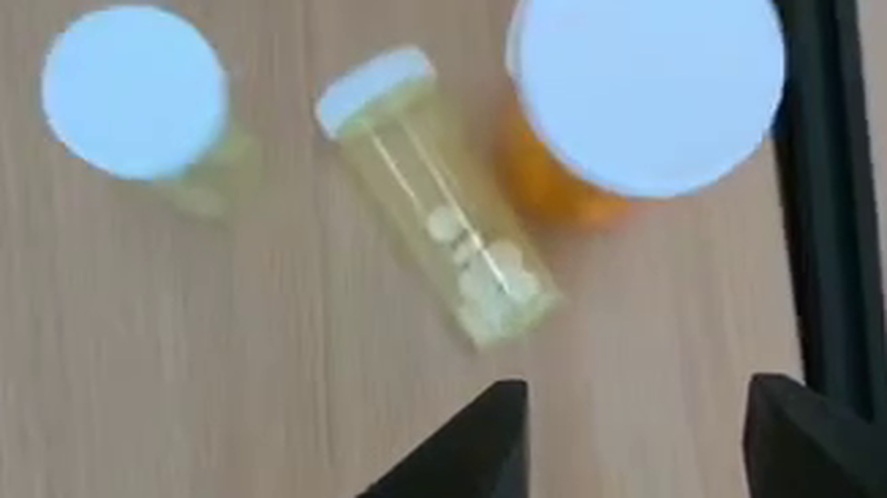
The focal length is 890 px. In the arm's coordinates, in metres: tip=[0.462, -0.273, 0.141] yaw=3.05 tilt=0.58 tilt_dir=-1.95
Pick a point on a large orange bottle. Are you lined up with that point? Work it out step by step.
Large orange bottle: pixel (632, 72)
Where the gripper would land: (523, 427)
Offset right in the image ≈ 0.007 m
Offset up in the image ≈ 0.056 m
Image right, in the arm's axes = (cos(yaw), sin(yaw)) = (cos(3.05), sin(3.05)) = (-0.996, 0.091)
Image up, in the arm's axes = (-sin(yaw), cos(yaw)) = (-0.091, -0.996)
Move = offset right × image right + offset up × image up = 0.007 × (-0.996, 0.091) + 0.056 × (-0.091, -0.996) = (-0.012, -0.055) m
Goal = tip + move = (0.462, -0.273) + (-0.012, -0.055) = (0.450, -0.328) m
Length of the move = √((-0.012)² + (-0.055)²) = 0.056 m
Lined up (within 0.02 m)? 0.056 ≥ 0.02, so no
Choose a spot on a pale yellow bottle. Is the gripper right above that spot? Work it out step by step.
Pale yellow bottle: pixel (442, 238)
Where the gripper would land: (523, 427)
Offset right in the image ≈ -0.020 m
Offset up in the image ≈ 0.041 m
Image right, in the arm's axes = (cos(yaw), sin(yaw)) = (cos(3.05), sin(3.05)) = (-0.996, 0.091)
Image up, in the arm's axes = (-sin(yaw), cos(yaw)) = (-0.091, -0.996)
Move = offset right × image right + offset up × image up = -0.020 × (-0.996, 0.091) + 0.041 × (-0.091, -0.996) = (0.016, -0.043) m
Goal = tip + move = (0.462, -0.273) + (0.016, -0.043) = (0.478, -0.316) m
Length of the move = √(0.016² + (-0.043)²) = 0.046 m
Lined up (within 0.02 m)? 0.046 ≥ 0.02, so no
